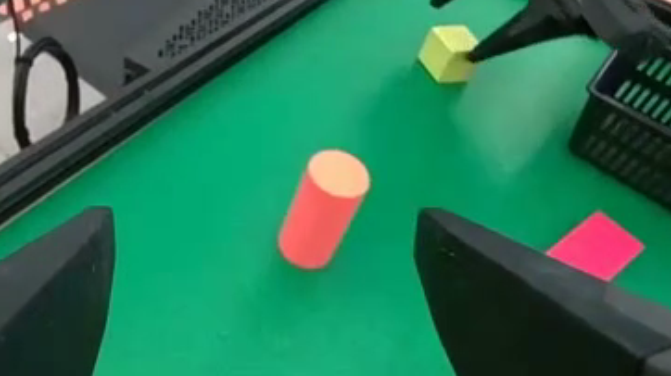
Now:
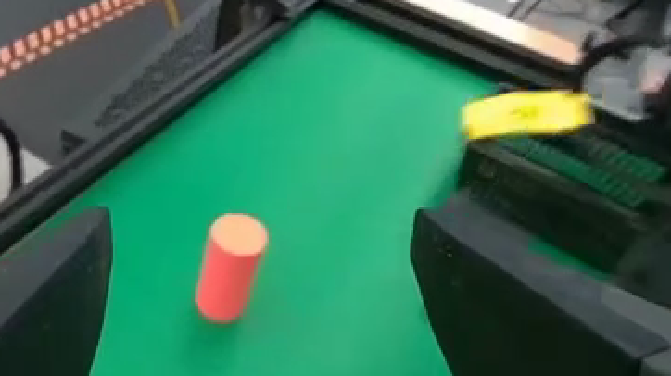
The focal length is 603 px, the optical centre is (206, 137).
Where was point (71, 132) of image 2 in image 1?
[134, 60]
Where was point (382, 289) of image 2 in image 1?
hidden
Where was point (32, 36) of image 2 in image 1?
out of view
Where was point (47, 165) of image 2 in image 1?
[102, 97]
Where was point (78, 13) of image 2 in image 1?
out of view
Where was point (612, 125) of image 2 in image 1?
out of view
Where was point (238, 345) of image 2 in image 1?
[322, 295]
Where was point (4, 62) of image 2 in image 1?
out of view
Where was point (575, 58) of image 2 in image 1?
out of view
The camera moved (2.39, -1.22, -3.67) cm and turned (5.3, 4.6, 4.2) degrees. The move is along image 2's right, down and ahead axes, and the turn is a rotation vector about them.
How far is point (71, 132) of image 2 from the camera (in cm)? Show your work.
Match in image 1: (134, 60)
Lens distortion: small
Corrected for the turn = (134, 60) rotated by (-5.3, -4.6, -4.2) degrees = (82, 123)
Shift in x = 82 - 71 = 11 px
Pixels from centre = 82 - 206 = -124 px
Depth = (focal length · move right - pixels from centre · move ahead) / shift = (603 · 2.39 - (-124) · (-3.67)) / 11 = (1441.17 - 455.08) / 11 = 986.09 / 11 = 89.6 cm
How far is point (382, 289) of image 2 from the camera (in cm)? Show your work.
Match in image 1: hidden, so can't triangulate
Estimated depth ≈ 38.1 cm
